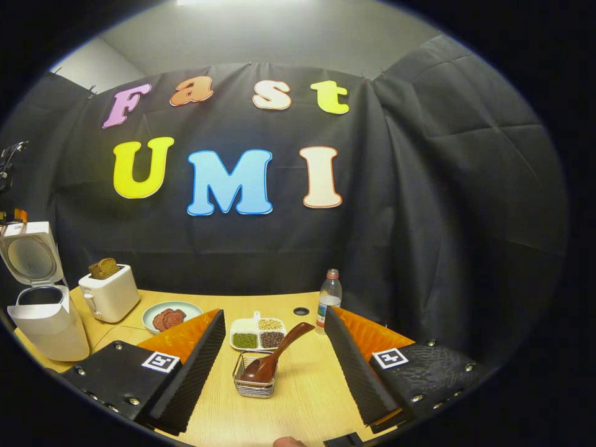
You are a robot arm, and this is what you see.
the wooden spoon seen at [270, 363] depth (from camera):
26.8 cm
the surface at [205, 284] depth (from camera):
74.3 cm
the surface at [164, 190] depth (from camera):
68.8 cm
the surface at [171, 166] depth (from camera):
69.0 cm
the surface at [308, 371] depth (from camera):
33.1 cm
